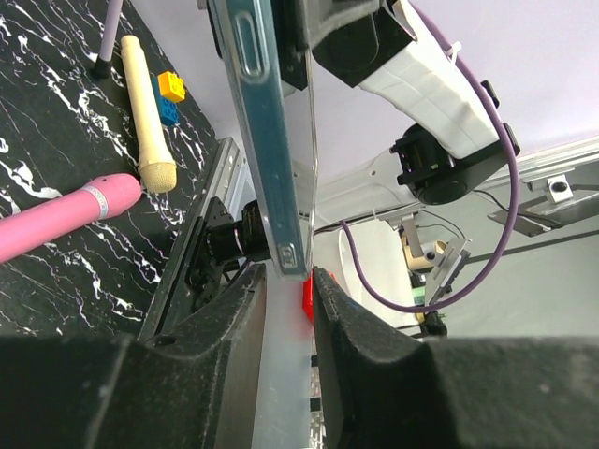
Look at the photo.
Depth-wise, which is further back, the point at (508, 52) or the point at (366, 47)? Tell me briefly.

The more distant is the point at (508, 52).

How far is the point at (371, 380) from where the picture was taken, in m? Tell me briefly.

Around 0.047 m.

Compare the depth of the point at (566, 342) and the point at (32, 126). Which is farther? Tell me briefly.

The point at (32, 126) sits farther back.

